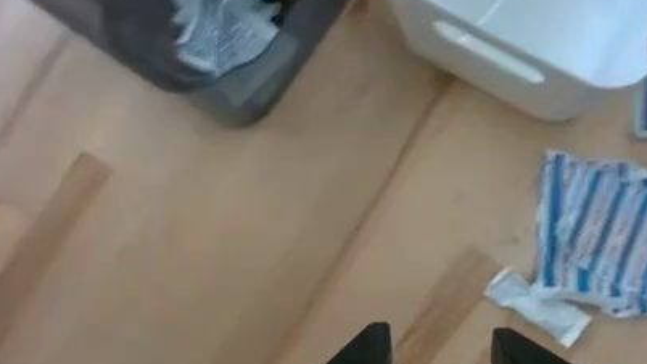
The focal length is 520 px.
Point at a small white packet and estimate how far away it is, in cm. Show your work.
Pixel: (562, 319)
Endpoints: (493, 279), (580, 332)
Apparent span = sqrt((580 - 493)^2 + (332 - 279)^2) = 102 px
True span: about 6.1 cm
Distance from the camera = focal length * true span / apparent span = 520 * 6.1 / 102 = 31.1 cm
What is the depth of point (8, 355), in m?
0.336
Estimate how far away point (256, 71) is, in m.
0.301
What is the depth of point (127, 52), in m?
0.295
